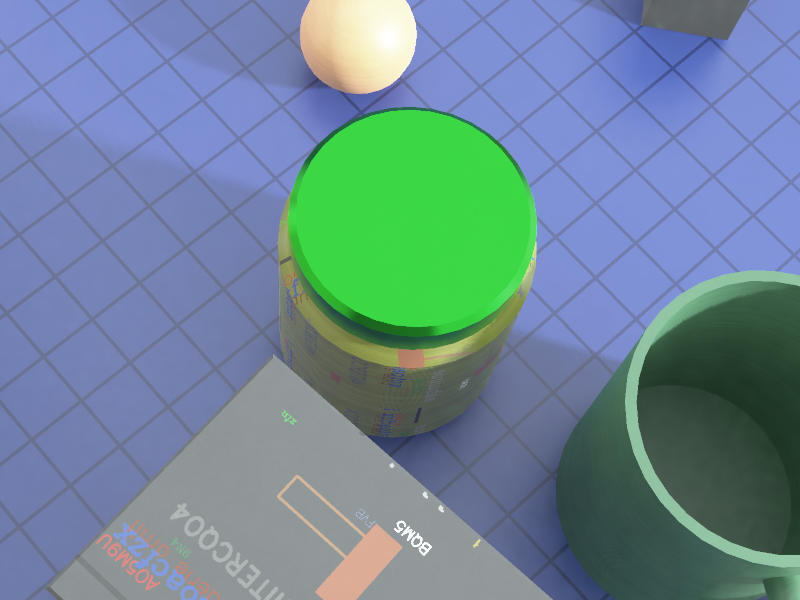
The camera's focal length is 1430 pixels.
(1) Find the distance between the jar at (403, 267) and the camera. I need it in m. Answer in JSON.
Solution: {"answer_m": 0.374}
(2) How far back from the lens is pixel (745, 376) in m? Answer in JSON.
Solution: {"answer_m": 0.448}
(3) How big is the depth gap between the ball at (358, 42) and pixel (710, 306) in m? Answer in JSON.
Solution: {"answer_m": 0.075}
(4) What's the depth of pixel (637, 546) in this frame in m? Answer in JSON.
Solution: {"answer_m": 0.395}
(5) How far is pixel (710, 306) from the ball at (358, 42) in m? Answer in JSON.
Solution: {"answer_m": 0.152}
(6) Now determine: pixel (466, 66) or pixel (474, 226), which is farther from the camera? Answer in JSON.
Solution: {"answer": "pixel (466, 66)"}
